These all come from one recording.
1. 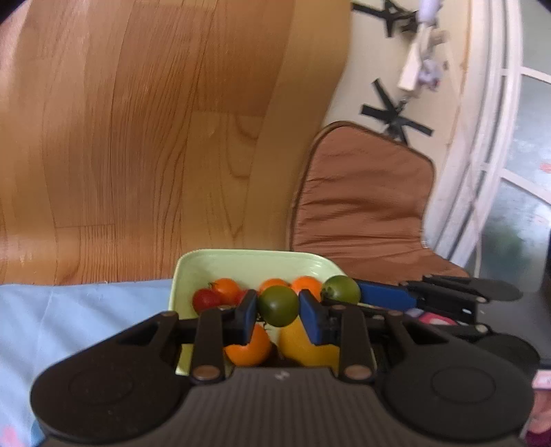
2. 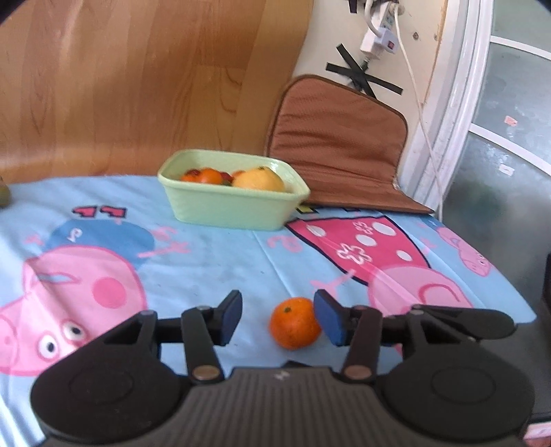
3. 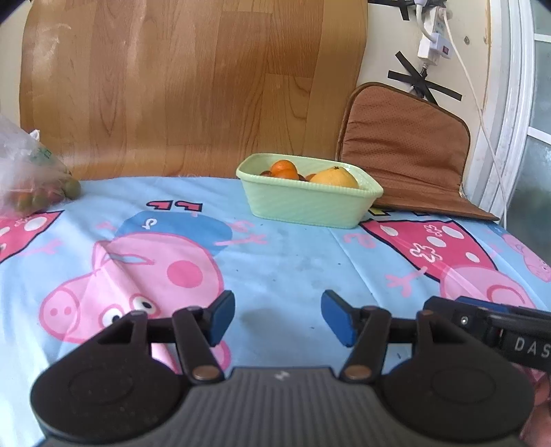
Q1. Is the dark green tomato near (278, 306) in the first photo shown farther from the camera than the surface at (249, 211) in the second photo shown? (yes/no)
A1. No

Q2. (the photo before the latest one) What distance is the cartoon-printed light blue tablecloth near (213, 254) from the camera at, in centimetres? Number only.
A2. 24.7

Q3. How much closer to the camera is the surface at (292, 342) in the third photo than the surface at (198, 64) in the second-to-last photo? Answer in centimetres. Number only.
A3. 19.5

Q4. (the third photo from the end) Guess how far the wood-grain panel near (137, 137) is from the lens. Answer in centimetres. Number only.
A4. 24.0

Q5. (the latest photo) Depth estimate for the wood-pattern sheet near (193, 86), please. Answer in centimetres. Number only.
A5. 39.1

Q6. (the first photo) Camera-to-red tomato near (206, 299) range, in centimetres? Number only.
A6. 23.6

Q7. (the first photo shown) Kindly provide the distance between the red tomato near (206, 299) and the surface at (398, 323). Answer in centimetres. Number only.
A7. 19.0

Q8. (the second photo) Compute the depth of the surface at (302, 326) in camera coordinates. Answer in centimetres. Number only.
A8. 15.7

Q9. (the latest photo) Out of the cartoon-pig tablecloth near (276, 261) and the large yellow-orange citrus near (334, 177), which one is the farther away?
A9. large yellow-orange citrus

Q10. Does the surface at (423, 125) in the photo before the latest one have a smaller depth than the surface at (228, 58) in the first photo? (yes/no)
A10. No

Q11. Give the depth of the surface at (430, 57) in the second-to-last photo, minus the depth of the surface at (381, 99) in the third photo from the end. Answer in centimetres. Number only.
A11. 13.3

